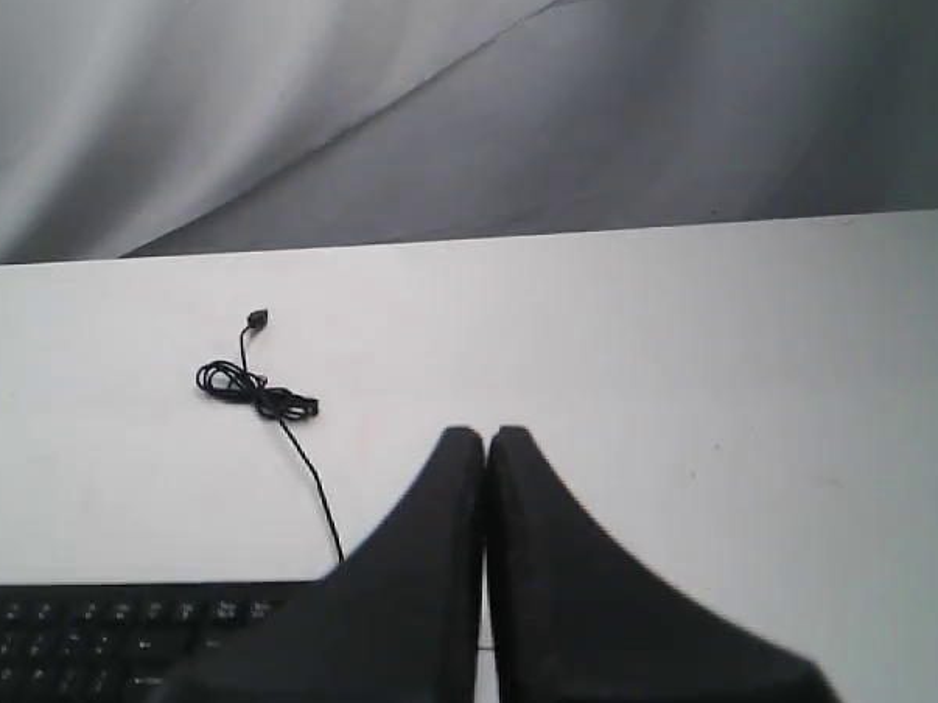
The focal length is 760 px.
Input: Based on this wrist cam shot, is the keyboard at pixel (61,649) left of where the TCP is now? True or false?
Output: true
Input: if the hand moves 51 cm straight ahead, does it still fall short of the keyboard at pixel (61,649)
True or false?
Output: false
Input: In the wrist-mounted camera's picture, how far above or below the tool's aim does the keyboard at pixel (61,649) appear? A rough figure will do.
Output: 24 cm down
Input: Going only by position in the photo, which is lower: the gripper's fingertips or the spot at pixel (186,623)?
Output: the spot at pixel (186,623)
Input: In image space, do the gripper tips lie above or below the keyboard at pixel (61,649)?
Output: above
